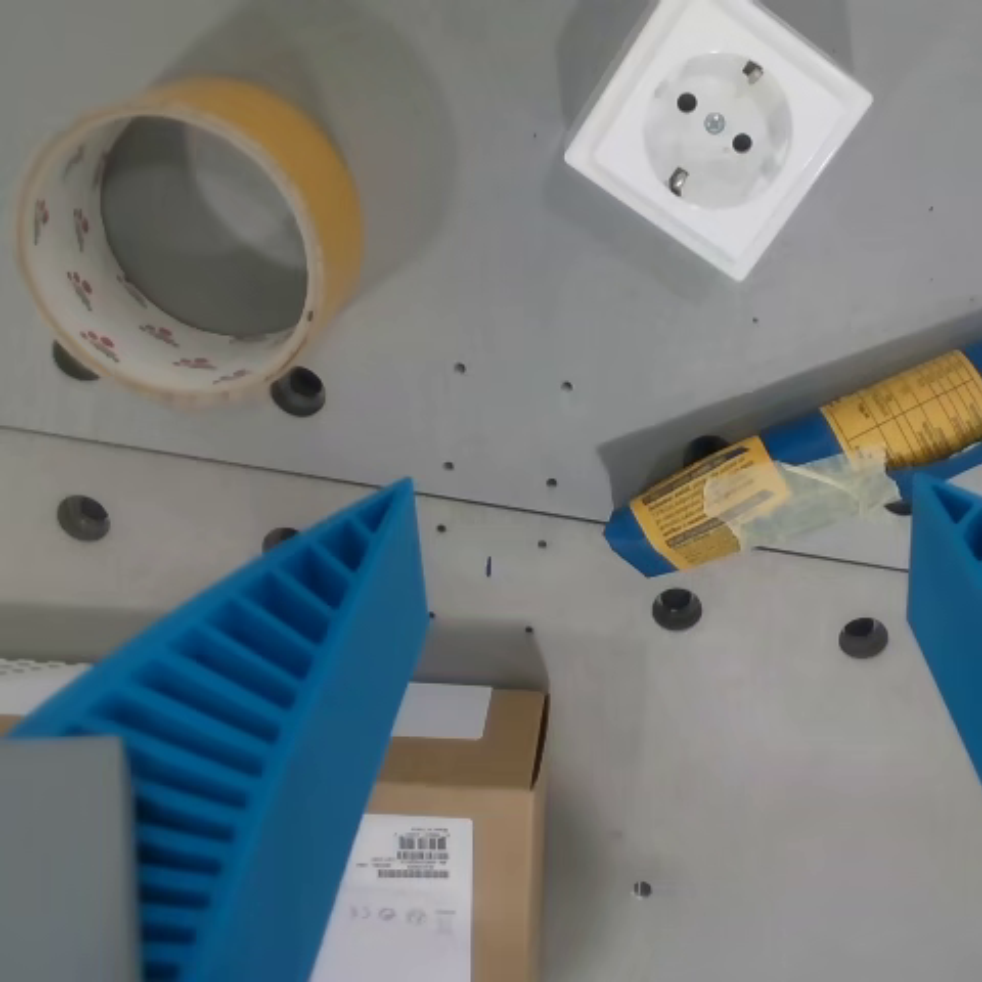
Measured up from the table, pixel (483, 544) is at 0 mm.
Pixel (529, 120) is 0 mm above the table.
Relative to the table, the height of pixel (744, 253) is 48 mm.
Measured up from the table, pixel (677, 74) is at 45 mm.
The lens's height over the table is 391 mm.
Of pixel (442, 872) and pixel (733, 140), pixel (442, 872) is higher.
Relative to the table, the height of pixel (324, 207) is 35 mm.
